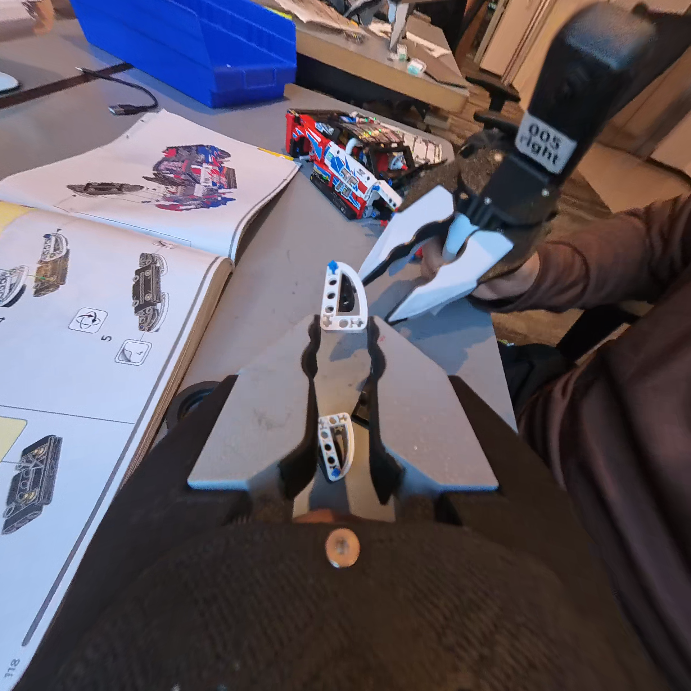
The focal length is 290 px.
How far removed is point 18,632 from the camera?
0.110 metres

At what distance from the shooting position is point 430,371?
9.5 cm

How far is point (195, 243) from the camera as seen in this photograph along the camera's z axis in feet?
0.817

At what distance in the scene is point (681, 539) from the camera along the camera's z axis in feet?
0.617

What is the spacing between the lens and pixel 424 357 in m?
0.102

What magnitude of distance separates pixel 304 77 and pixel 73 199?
0.626 metres

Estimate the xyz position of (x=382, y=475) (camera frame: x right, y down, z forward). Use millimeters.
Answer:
(9, 33, 74)

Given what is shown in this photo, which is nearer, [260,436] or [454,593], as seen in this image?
[454,593]

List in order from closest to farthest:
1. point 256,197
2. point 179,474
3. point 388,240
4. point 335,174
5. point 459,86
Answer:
point 179,474
point 388,240
point 256,197
point 335,174
point 459,86

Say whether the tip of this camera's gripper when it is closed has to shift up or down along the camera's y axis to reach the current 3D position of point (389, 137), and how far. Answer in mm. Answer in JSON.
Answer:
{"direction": "up", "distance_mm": 252}

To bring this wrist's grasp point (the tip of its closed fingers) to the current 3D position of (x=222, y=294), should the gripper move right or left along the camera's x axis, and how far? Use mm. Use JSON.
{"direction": "left", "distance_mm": 105}

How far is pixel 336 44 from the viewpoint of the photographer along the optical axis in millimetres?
571

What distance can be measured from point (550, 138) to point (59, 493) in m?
0.337

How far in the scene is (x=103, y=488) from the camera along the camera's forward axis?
14.0 centimetres

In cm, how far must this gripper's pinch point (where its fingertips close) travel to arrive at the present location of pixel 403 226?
9.6

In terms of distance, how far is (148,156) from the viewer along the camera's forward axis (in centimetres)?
33.0

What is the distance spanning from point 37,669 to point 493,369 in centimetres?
30.0

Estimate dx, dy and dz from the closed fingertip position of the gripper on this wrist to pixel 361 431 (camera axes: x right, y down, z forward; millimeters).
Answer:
(12, 76, 54)

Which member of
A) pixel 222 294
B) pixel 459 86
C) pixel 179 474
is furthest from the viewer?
pixel 459 86

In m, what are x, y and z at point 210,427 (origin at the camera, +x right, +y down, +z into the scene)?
(-0.036, 0.022, 0.076)

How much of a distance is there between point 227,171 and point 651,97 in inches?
258.97

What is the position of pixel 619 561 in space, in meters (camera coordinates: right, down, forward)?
(0.203, 0.160, 0.215)

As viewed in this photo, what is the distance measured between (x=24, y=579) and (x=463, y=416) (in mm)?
184

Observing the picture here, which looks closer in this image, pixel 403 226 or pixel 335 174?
pixel 403 226

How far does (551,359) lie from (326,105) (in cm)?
63.7

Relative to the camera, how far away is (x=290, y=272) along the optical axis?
0.284 metres
